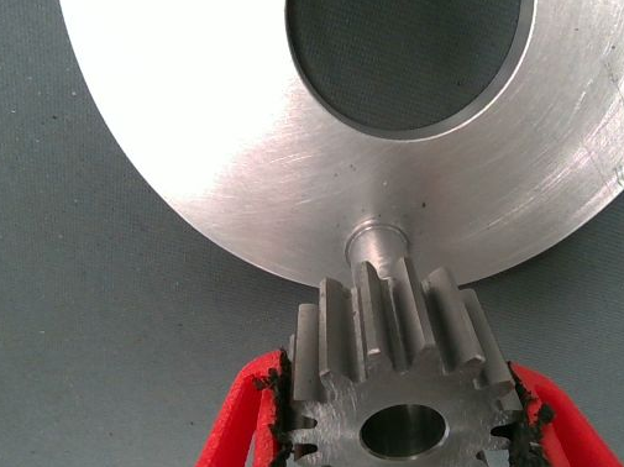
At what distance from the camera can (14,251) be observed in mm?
132

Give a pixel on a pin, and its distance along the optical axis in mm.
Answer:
(377, 242), 117 mm

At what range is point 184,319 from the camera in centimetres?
14.2

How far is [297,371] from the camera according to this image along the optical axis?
8.0cm

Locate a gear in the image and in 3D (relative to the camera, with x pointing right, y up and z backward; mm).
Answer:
(396,382), at (13, -24, -75)

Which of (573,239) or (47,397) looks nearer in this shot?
(573,239)

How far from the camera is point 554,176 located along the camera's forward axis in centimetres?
11.5

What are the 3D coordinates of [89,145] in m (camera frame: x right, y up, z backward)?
(-0.052, 0.021, -0.117)

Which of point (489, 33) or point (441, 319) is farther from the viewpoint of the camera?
point (489, 33)

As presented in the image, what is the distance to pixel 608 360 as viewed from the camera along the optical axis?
0.152 m

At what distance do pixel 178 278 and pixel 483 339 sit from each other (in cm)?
8.6

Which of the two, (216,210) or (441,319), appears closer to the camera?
(441,319)

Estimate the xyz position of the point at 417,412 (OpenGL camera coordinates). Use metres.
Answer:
(0.019, -0.033, -0.086)

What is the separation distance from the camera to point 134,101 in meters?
0.109

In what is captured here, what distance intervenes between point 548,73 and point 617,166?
0.031 m

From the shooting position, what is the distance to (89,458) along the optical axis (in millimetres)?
171

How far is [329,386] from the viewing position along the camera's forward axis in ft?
0.247

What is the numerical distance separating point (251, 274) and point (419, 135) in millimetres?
58
